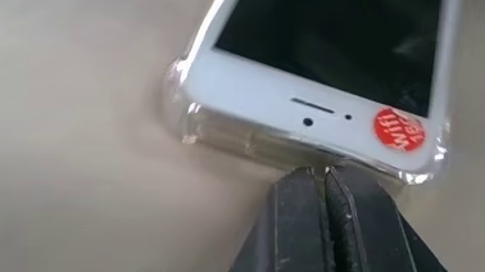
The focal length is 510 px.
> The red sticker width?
Roughly 0.011 metres.
